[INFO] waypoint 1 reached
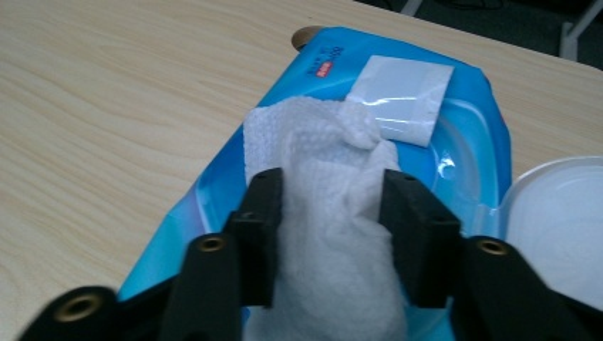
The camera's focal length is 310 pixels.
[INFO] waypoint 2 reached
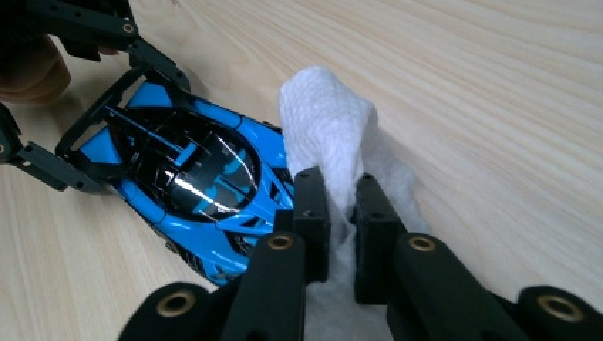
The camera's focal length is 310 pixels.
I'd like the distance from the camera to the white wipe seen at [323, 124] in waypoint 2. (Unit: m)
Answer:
It's about 0.100 m away.
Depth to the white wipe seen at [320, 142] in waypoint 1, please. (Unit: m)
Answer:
Roughly 0.107 m from the viewpoint.
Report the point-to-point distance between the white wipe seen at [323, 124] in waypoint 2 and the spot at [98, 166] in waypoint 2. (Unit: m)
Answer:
I'd say 0.115 m.
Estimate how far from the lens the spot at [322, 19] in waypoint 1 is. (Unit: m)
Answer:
Roughly 0.284 m.
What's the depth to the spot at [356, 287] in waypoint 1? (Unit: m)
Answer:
0.083 m, roughly.
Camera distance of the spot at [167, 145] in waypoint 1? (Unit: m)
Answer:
Estimated at 0.198 m.
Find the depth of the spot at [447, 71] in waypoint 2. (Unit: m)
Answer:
0.146 m from the camera.
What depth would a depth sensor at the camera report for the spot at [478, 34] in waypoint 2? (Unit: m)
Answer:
I'd estimate 0.151 m.
